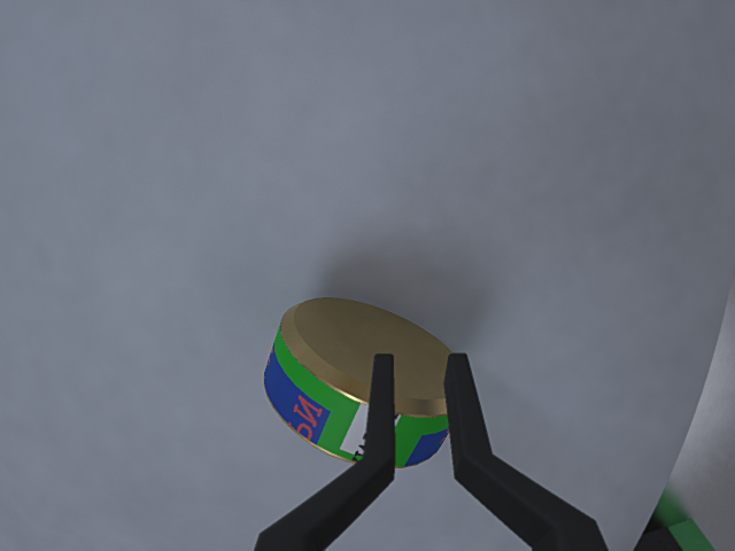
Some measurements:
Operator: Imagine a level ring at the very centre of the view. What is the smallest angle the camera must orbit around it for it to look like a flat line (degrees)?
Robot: 72 degrees
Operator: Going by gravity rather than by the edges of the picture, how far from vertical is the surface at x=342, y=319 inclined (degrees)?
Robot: 0 degrees
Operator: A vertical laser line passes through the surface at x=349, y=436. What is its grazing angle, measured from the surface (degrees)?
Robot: 81 degrees
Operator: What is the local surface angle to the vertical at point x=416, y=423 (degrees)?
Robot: 70 degrees
